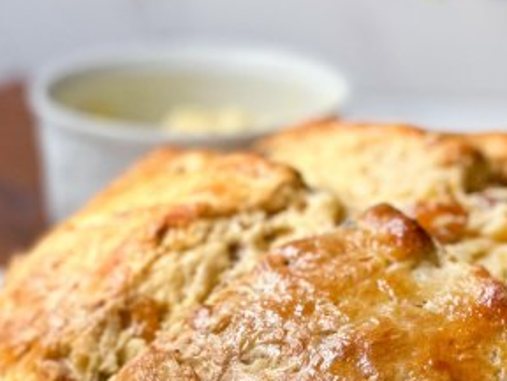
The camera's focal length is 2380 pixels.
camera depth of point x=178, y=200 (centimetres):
54
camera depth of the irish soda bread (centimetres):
48
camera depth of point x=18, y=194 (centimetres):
84
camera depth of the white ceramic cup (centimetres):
80
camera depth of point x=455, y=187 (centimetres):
54
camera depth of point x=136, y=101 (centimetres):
80
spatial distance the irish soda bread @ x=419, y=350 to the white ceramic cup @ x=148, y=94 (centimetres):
34
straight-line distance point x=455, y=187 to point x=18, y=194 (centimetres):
33
